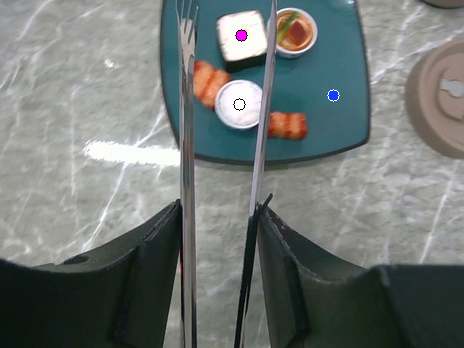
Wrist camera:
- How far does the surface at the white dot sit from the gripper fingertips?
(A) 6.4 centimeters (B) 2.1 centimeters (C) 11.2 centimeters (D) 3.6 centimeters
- C
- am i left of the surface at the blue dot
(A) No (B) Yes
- B
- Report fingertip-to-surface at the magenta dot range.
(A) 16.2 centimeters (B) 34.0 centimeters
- A
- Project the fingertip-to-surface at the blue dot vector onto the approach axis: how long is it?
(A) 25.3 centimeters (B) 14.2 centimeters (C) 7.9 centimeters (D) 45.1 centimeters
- B
